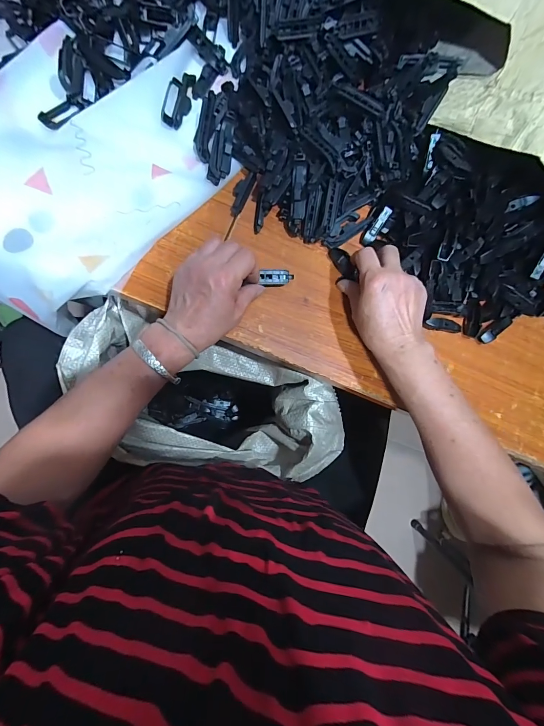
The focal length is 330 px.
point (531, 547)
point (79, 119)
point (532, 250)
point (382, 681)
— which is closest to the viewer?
point (382, 681)

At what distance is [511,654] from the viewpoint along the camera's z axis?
8.14 inches

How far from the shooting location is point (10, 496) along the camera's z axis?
0.866ft

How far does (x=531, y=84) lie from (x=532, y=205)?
0.14m

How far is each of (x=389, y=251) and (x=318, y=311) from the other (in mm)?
109

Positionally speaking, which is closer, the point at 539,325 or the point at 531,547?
the point at 531,547

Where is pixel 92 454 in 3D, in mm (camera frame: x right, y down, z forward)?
(-168, 86, 307)

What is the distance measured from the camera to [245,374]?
0.48 metres

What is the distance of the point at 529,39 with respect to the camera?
0.37 m

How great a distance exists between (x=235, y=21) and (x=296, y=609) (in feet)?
2.10

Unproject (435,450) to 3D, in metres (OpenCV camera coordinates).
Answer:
(0.167, 0.089, 0.333)

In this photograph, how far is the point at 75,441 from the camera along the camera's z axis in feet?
0.97

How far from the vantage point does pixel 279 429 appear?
1.621ft

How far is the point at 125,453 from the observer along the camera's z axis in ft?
1.36

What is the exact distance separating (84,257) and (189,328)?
158 mm

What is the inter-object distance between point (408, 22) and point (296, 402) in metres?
0.49

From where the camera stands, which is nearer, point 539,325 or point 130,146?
point 130,146

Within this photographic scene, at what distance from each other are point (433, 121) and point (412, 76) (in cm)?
6.1

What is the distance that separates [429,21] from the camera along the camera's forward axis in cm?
39.0

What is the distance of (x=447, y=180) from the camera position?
1.353 ft

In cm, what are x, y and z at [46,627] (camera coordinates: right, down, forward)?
(-12.7, 14.8, 18.4)

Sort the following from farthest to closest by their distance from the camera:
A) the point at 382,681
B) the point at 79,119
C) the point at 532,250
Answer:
the point at 532,250
the point at 79,119
the point at 382,681

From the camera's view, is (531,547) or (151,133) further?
(151,133)
